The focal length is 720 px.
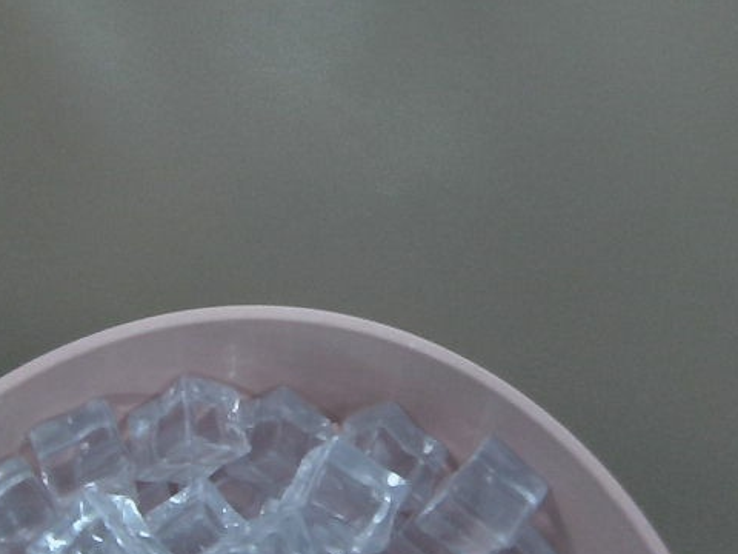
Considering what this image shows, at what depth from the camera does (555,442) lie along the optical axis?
171mm

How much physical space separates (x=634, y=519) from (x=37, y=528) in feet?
0.457

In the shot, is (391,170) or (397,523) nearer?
(397,523)

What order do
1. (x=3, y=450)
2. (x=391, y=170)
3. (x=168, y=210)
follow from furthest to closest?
(x=391, y=170) > (x=168, y=210) > (x=3, y=450)

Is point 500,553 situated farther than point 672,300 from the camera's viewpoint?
No

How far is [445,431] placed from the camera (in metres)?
0.195

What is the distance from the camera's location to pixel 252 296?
0.274 metres

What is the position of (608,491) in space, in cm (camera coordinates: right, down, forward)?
(5.4, 4.9, 16.6)

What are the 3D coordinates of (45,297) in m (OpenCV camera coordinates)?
(-0.122, 0.008, 0.263)

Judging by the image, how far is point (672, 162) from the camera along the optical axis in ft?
1.060

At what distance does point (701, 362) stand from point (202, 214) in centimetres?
20.6

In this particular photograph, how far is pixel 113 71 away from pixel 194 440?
0.184m

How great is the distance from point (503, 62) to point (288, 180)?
117 millimetres

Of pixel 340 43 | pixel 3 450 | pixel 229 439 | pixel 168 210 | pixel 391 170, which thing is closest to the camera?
pixel 3 450

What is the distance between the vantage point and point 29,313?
0.260 meters

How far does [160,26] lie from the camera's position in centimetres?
31.3

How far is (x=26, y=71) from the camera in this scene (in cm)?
29.6

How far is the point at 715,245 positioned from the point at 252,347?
0.220 meters

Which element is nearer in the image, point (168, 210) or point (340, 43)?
point (168, 210)

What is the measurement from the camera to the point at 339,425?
204mm

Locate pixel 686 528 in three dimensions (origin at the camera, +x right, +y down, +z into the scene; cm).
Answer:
(11.4, 9.1, 26.5)

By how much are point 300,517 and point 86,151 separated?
0.186 m

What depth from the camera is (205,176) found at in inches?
11.41
